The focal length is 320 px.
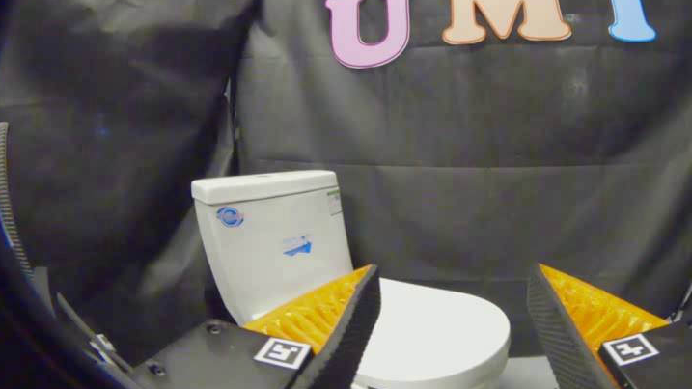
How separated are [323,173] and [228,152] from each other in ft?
1.488

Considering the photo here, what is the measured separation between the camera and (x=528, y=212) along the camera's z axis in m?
0.727

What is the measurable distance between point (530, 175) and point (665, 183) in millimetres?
409

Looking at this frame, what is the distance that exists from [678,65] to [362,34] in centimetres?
94.5

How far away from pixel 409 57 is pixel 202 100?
25.81 inches

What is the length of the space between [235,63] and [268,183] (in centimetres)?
63.8

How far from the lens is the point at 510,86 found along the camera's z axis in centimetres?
66.4

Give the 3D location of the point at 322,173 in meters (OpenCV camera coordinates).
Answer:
(-0.053, -0.053, 0.717)

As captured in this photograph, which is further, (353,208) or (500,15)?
(353,208)

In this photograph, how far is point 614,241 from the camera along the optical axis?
627 millimetres

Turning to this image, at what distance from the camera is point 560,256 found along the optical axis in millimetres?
708

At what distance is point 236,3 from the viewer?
2.870 feet

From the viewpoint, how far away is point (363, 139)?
0.892 metres

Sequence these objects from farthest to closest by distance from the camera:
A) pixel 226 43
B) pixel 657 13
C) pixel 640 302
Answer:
pixel 226 43, pixel 640 302, pixel 657 13

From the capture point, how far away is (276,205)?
63.7 centimetres

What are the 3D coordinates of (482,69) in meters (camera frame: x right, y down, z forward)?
(0.330, -0.363, 0.686)

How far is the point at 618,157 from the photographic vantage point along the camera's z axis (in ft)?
1.922

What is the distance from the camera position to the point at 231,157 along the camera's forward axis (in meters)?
1.003

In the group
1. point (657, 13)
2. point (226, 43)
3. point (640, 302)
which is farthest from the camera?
point (226, 43)

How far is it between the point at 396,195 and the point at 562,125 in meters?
0.502

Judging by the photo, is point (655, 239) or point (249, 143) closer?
point (655, 239)

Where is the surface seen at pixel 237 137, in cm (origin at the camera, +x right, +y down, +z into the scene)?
(-39.1, -20.5, 105.7)

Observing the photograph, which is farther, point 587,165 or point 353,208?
point 353,208
